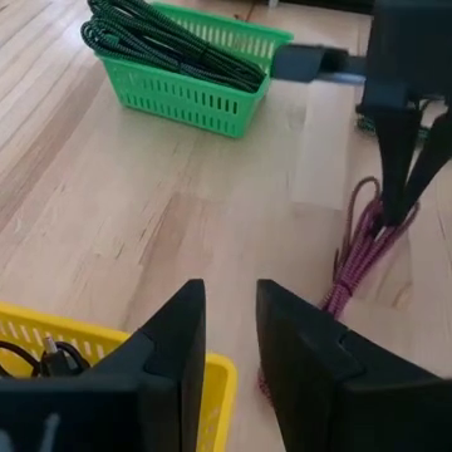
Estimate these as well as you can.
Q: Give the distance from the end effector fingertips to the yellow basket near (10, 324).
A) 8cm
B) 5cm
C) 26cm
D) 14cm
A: D)
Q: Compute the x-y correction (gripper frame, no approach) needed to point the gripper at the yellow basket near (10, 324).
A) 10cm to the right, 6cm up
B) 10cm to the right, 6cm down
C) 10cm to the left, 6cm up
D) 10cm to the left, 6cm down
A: D)
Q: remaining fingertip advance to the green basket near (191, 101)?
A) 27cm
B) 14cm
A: A)
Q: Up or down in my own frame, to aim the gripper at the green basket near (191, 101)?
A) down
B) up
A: B)
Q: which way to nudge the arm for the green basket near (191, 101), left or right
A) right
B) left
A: B)
